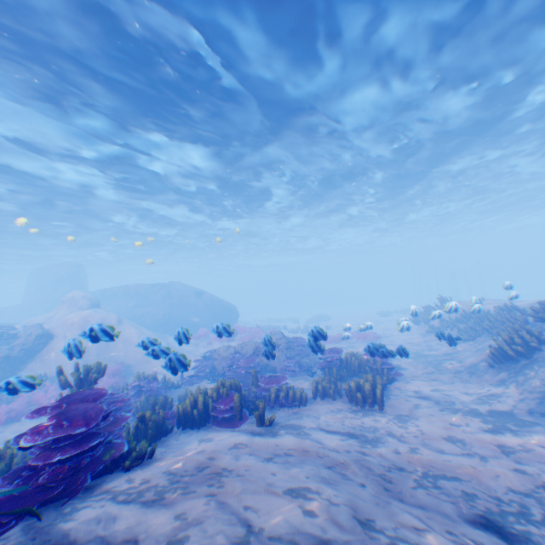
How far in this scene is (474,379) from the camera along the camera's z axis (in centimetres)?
938

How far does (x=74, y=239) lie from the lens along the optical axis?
16.7 m

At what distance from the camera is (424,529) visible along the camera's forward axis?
3053 millimetres

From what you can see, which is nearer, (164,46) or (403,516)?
(403,516)

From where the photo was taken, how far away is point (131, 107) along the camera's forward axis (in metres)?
12.4

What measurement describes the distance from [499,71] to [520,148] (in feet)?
36.4

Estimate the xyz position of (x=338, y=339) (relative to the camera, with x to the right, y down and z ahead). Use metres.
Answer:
(4.68, 4.75, 19.34)

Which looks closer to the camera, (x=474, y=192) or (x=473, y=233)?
(x=474, y=192)

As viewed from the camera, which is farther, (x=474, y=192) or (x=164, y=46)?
(x=474, y=192)

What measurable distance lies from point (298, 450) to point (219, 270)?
68.1m

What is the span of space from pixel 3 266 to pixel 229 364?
49.0 meters

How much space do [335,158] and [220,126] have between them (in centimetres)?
839

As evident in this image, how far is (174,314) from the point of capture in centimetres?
2653

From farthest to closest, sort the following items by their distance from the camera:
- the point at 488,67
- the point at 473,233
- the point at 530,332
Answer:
the point at 473,233
the point at 488,67
the point at 530,332

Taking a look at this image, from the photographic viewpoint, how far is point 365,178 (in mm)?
22609

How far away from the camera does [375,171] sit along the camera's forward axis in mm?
21516

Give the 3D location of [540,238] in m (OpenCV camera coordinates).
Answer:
(69.29, -8.92, 70.50)

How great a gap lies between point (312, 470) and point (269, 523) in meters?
1.61

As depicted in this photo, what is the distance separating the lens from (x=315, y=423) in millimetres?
6969

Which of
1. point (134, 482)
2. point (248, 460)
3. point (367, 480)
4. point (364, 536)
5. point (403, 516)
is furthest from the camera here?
point (248, 460)

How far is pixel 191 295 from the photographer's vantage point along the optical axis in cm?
2806

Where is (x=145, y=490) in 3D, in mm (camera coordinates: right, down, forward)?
(-1570, 2694, 3361)

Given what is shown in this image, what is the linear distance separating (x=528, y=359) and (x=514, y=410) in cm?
248
